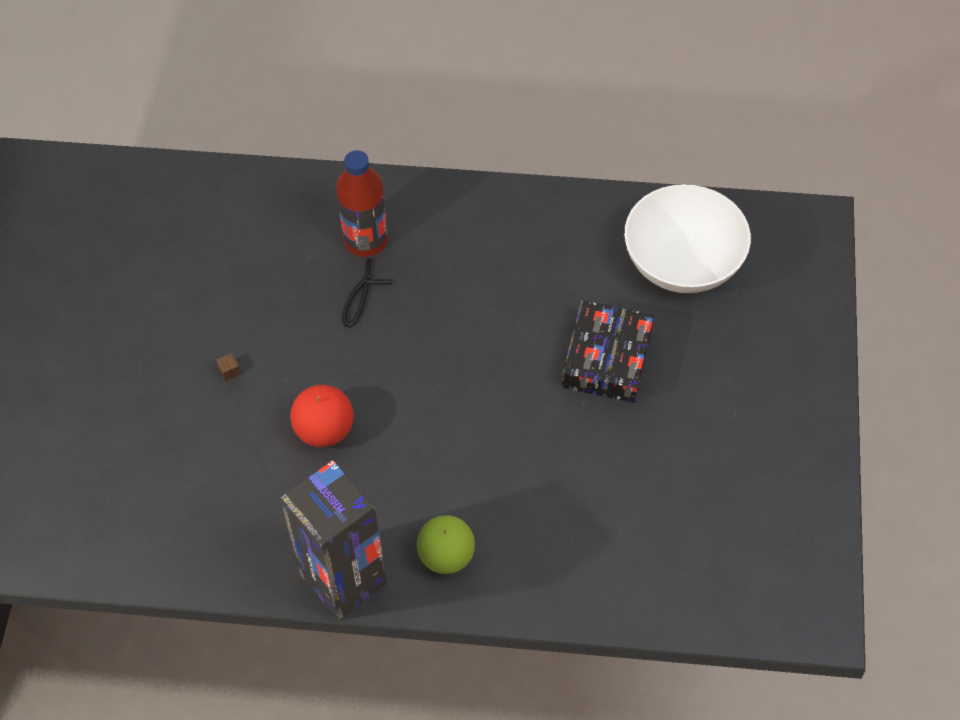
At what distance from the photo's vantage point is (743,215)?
2.11 metres

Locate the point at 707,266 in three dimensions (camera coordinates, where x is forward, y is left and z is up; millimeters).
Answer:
(2136, -297, 122)

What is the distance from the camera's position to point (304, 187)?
7.276 ft

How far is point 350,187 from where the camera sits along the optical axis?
2047 millimetres

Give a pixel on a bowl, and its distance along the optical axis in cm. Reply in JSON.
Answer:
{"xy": [687, 238], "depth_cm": 215.9}

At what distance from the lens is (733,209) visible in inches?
83.45

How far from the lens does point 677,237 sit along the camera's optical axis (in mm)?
2160

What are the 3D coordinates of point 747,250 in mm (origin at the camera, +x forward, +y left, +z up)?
(2080, -340, 139)

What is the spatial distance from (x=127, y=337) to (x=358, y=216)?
335mm

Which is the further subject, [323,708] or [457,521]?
[323,708]

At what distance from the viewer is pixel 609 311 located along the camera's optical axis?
2.06 metres

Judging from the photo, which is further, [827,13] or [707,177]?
[827,13]

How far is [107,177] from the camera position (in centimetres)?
223.1

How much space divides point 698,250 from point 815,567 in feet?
1.52

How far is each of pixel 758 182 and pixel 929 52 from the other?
503mm

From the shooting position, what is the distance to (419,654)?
269.1 centimetres

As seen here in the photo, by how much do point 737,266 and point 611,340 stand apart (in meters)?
0.19

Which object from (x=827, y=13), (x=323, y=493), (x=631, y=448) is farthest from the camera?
(x=827, y=13)
